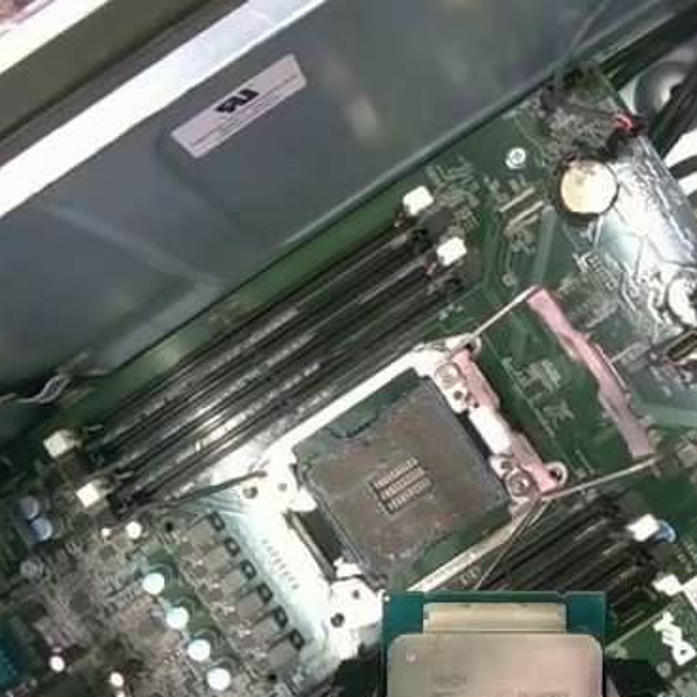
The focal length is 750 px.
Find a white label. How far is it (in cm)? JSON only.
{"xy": [235, 110], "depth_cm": 15.9}
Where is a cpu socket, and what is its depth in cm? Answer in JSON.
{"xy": [397, 488], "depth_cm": 27.0}
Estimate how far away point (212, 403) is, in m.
0.270
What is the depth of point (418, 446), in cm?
26.9
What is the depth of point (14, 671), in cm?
26.4
